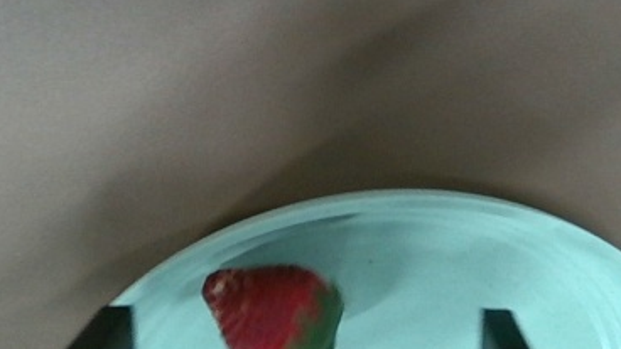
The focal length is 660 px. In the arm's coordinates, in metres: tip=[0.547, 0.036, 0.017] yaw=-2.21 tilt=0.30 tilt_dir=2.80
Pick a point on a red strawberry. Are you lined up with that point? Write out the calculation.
Red strawberry: at (274, 311)
Spot straight below the gripper: (307, 310)
Offset right in the image ≈ -0.008 m
Offset up in the image ≈ 0.001 m
Image right, in the arm's axes = (cos(yaw), sin(yaw)) = (cos(-2.21), sin(-2.21)) = (-0.597, -0.803)
Image up, in the arm's axes = (-sin(yaw), cos(yaw)) = (0.803, -0.597)
Move = offset right × image right + offset up × image up = -0.008 × (-0.597, -0.803) + 0.001 × (0.803, -0.597) = (0.006, 0.006) m
Goal = tip + move = (0.547, 0.036) + (0.006, 0.006) = (0.553, 0.042) m
Length of the move = √(0.006² + 0.006²) = 0.008 m
Lined up (within 0.02 m)? 0.008 < 0.02, so yes
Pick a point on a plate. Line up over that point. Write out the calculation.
Plate: at (417, 258)
Spot straight below the gripper: (307, 310)
Offset right in the image ≈ 0.031 m
Offset up in the image ≈ 0.005 m
Image right, in the arm's axes = (cos(yaw), sin(yaw)) = (cos(-2.21), sin(-2.21)) = (-0.597, -0.803)
Image up, in the arm's axes = (-sin(yaw), cos(yaw)) = (0.803, -0.597)
Move = offset right × image right + offset up × image up = 0.031 × (-0.597, -0.803) + 0.005 × (0.803, -0.597) = (-0.014, -0.028) m
Goal = tip + move = (0.547, 0.036) + (-0.014, -0.028) = (0.533, 0.008) m
Length of the move = √((-0.014)² + (-0.028)²) = 0.031 m
Lined up to begin with (within 0.02 m)? 0.031 ≥ 0.02, so no
